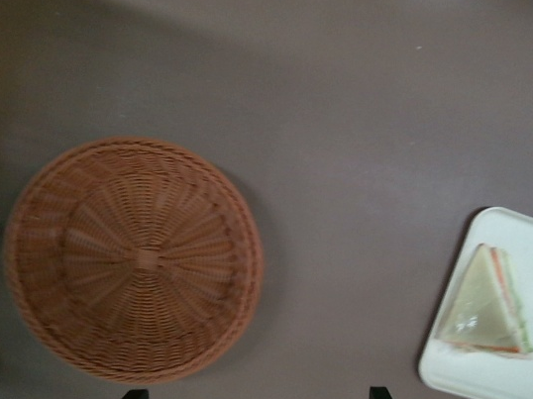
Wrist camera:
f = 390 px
Could a parallel gripper set to 200 millimetres close around the basket seen at (133, 257)? Yes or no?
No
i need the depth for the basket seen at (133, 257)
No need to be exact. Say it as you would aloud.
Four hundred eighty-two millimetres
Measure how far the basket seen at (133, 257) and the sandwich seen at (485, 317) are from each other. No need to be exact. Say it as you would aloud.
Four hundred sixty-eight millimetres
